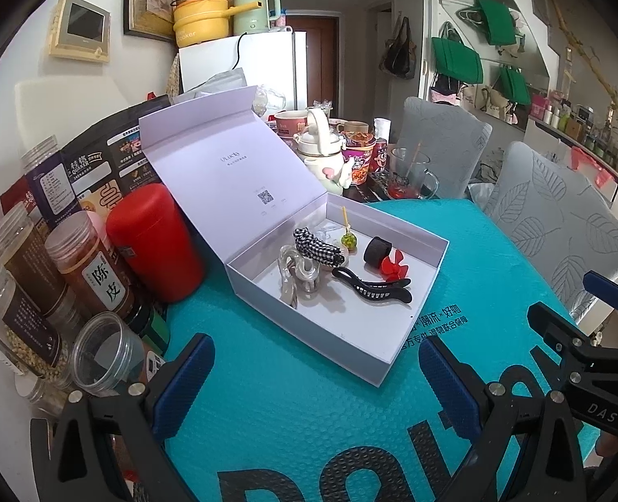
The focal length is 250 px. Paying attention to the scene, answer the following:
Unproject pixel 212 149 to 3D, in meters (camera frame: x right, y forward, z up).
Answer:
(-0.148, 0.345, 0.158)

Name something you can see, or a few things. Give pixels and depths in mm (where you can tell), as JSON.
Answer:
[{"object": "open white box", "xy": [391, 356]}, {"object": "red canister", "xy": [156, 240], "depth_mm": 263}, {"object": "green bead pin", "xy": [348, 240], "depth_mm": 378}, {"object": "red flower clip", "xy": [392, 267], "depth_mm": 329}, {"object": "teapot", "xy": [322, 150], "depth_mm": 404}, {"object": "checkered clip", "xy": [316, 246], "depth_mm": 303}]

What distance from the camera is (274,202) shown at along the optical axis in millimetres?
361

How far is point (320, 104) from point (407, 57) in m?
1.60

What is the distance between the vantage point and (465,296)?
317 millimetres

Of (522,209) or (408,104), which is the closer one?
(522,209)

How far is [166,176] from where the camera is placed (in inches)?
11.65

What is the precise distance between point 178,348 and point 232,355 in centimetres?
7.7

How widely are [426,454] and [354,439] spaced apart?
7.8cm

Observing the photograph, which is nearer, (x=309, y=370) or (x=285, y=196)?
(x=309, y=370)

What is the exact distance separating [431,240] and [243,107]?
1.299 feet

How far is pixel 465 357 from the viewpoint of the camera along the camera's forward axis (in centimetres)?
24.6

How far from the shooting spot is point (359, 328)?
0.29 meters

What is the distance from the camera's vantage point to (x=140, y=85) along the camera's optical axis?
0.51m

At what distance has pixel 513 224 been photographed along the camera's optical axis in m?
0.47

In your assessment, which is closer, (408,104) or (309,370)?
(309,370)

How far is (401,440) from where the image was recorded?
18.4 centimetres

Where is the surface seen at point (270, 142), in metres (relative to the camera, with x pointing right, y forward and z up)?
(-0.067, 0.403, 0.189)
